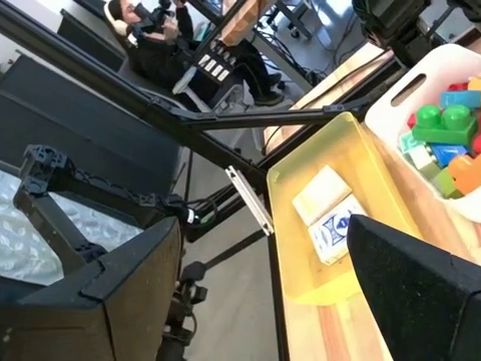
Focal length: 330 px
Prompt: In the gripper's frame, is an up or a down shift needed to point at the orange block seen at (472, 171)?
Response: down

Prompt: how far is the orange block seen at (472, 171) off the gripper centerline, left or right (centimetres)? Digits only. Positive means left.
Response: -22.9

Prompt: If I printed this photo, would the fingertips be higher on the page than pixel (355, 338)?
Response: yes

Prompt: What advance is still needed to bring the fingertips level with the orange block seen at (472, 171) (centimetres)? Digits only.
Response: 22.0

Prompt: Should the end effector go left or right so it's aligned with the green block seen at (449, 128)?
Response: right

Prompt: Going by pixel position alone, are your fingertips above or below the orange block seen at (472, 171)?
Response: below

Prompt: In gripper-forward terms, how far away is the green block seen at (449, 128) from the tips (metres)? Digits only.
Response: 0.279

